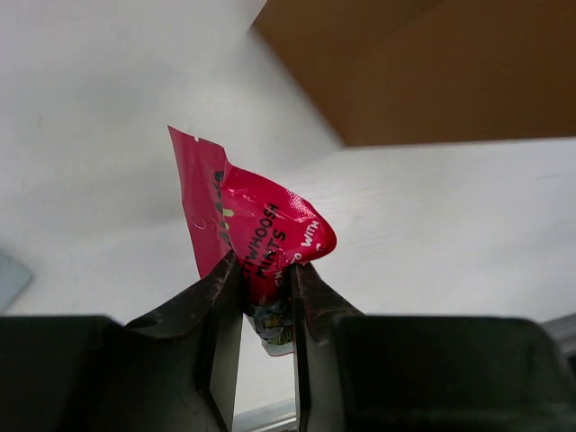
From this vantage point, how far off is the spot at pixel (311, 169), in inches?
10.9 in
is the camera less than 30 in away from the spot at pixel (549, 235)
Yep
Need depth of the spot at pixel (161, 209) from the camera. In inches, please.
10.2 in
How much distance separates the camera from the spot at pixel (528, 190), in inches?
13.0 in
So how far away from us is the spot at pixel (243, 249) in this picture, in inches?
5.1 in
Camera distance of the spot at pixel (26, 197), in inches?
9.3 in
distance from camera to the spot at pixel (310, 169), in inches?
10.9 in
